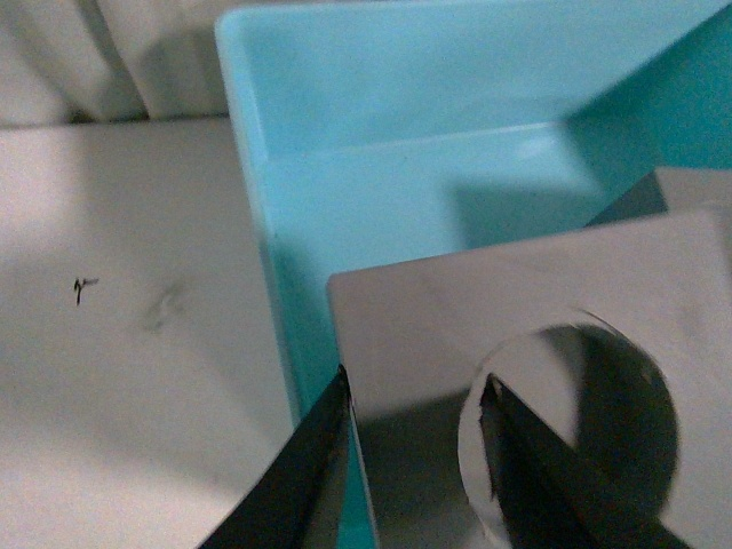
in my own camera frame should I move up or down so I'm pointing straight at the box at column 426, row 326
That's a move up.
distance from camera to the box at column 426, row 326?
About 96 millimeters from the camera.
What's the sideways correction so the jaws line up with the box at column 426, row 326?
4 millimeters to the right, more or less.
